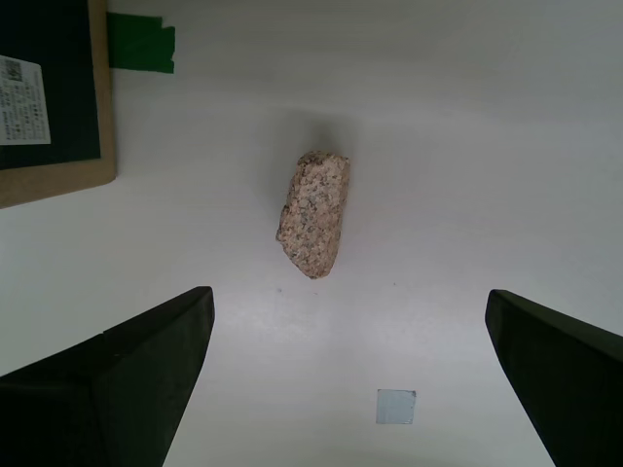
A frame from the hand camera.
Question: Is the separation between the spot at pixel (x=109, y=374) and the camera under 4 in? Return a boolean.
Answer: true

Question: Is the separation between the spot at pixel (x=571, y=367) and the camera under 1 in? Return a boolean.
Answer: false

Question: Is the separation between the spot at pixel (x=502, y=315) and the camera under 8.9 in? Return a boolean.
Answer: true

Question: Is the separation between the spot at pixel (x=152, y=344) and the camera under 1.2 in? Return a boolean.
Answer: false

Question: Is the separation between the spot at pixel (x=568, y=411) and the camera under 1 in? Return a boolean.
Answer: false

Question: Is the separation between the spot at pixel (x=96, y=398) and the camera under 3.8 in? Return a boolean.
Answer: true

